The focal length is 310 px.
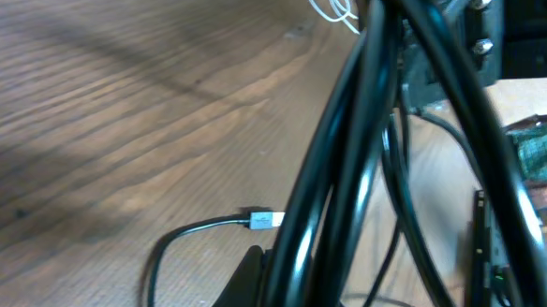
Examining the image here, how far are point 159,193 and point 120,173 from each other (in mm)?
29

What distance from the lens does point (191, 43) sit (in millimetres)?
286

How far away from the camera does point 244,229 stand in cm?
24.5

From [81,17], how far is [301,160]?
0.22 metres

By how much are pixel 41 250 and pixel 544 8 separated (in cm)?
27.6

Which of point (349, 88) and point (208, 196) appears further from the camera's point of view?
point (208, 196)

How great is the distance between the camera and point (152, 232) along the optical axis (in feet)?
0.66

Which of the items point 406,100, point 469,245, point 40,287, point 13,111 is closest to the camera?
point 406,100

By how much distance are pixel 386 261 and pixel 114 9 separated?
1.179ft

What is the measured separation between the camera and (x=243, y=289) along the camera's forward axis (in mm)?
66

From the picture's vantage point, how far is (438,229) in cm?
43.3

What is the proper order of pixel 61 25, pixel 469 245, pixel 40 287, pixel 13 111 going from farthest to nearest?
pixel 469 245 > pixel 61 25 > pixel 13 111 > pixel 40 287

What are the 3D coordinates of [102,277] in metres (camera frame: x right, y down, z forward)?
(-0.099, 0.072, 0.177)

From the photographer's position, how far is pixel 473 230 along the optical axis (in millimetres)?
501

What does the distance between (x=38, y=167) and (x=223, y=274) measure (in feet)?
0.44

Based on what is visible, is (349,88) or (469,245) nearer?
(349,88)

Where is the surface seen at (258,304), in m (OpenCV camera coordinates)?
(-0.003, 0.030, 0.061)

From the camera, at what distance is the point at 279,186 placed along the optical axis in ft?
0.93

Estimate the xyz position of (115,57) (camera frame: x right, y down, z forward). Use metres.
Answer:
(-0.121, -0.074, 0.235)

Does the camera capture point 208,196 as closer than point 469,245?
Yes

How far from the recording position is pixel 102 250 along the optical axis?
0.596 ft

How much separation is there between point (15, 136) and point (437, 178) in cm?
53.2

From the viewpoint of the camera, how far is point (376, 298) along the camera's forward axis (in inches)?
11.99
